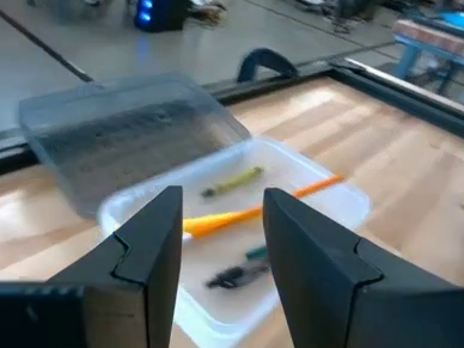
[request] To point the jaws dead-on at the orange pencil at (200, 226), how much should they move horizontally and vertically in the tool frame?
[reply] 0.5 centimeters left, then 12.2 centimeters down.
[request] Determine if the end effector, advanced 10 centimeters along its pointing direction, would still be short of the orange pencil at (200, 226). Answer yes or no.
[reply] Yes.
